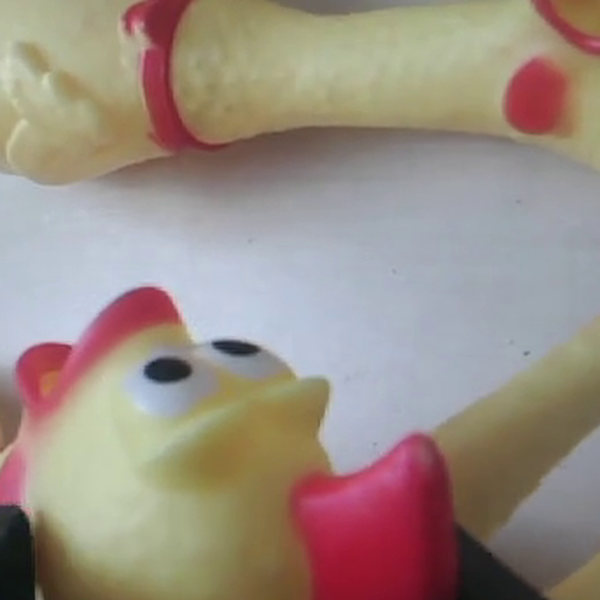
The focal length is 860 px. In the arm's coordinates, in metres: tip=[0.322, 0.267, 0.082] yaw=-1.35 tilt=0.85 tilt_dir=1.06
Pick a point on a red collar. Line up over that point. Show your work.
Red collar: pixel (154, 16)
Going straight down, the gripper lands at: (204, 562)
Gap right in the picture ≈ -0.055 m
Gap up in the picture ≈ 0.123 m
Picture right, in the arm's axes = (cos(yaw), sin(yaw)) = (cos(-1.35), sin(-1.35)) = (0.219, -0.976)
Picture up, in the arm's axes = (-sin(yaw), cos(yaw)) = (0.976, 0.219)
Move = gap right × picture right + gap up × picture up = -0.055 × (0.219, -0.976) + 0.123 × (0.976, 0.219) = (0.108, 0.081) m
Goal = tip + move = (0.322, 0.267) + (0.108, 0.081) = (0.430, 0.348) m
Distance to move = √(0.108² + 0.081²) = 0.135 m
Already lined up (within 0.02 m)? 0.135 ≥ 0.02, so no
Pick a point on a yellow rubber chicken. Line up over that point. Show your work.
Yellow rubber chicken: pixel (58, 69)
Going straight down, the gripper lands at: (204, 562)
Gap right in the picture ≈ -0.082 m
Gap up in the picture ≈ 0.115 m
Picture right, in the arm's axes = (cos(yaw), sin(yaw)) = (cos(-1.35), sin(-1.35)) = (0.219, -0.976)
Picture up, in the arm's axes = (-sin(yaw), cos(yaw)) = (0.976, 0.219)
Move = gap right × picture right + gap up × picture up = -0.082 × (0.219, -0.976) + 0.115 × (0.976, 0.219) = (0.094, 0.105) m
Goal = tip + move = (0.322, 0.267) + (0.094, 0.105) = (0.416, 0.372) m
Distance to move = √(0.094² + 0.105²) = 0.141 m
Already lined up (within 0.02 m)? 0.141 ≥ 0.02, so no
